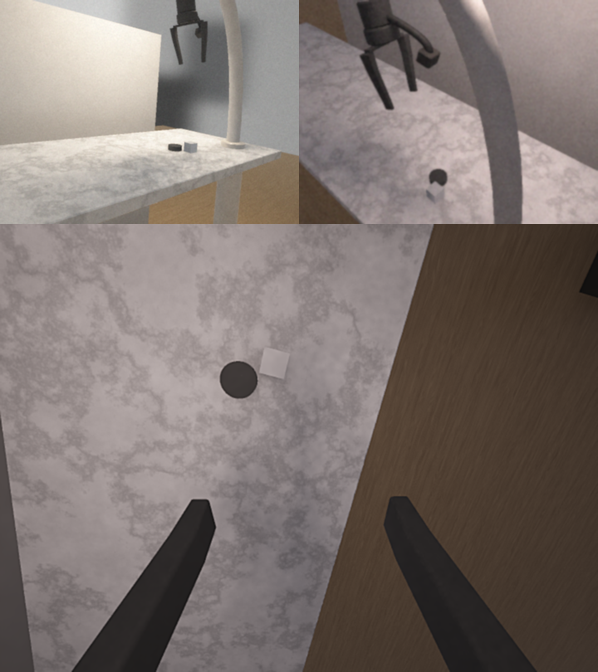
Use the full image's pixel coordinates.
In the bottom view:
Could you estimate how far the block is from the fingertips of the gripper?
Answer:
0.261 meters
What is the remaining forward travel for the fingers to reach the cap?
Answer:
0.265 meters
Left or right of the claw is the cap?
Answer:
left
